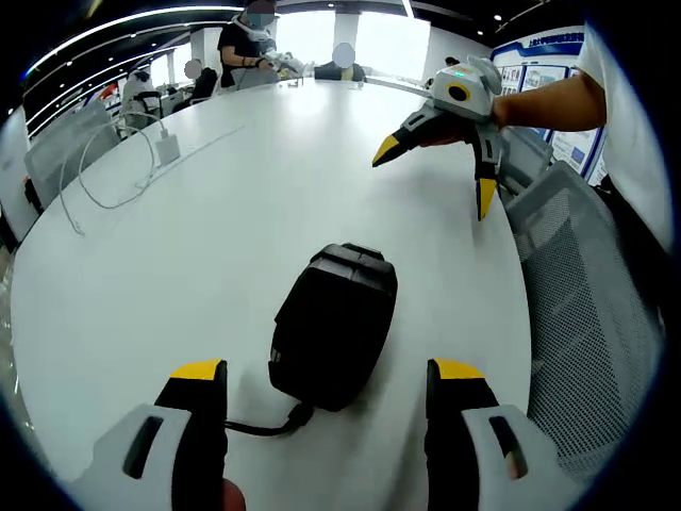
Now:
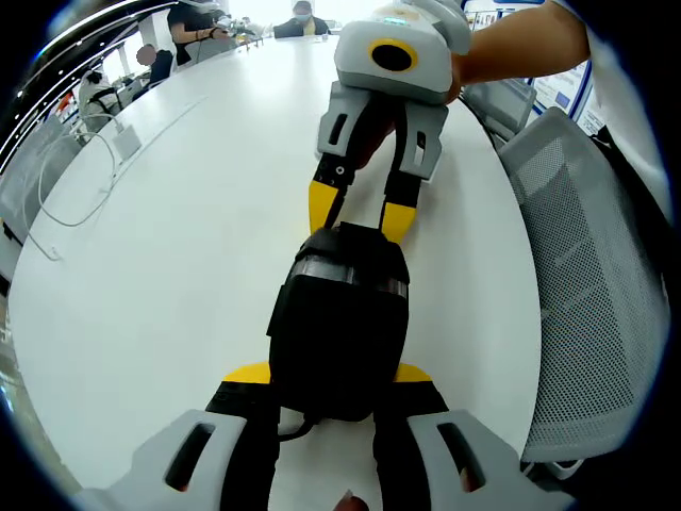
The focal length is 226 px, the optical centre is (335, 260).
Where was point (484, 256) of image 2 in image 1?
[479, 298]
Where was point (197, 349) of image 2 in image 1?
[203, 340]
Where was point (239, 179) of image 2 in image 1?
[268, 205]
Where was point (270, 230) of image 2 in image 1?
[289, 253]
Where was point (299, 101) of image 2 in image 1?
[329, 145]
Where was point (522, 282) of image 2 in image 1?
[515, 325]
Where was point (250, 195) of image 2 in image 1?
[275, 220]
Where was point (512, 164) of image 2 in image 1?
[518, 218]
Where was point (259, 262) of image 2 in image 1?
[274, 277]
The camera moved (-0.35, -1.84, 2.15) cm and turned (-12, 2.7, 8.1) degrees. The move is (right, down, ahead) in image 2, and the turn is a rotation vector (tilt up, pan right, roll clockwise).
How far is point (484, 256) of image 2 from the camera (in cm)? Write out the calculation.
In image 1: (479, 298)
Lens distortion: too large to triangulate
Estimated depth ≈ 17.7 cm
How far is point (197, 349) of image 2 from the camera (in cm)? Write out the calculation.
In image 1: (203, 340)
Lens distortion: too large to triangulate
Estimated depth ≈ 12.9 cm
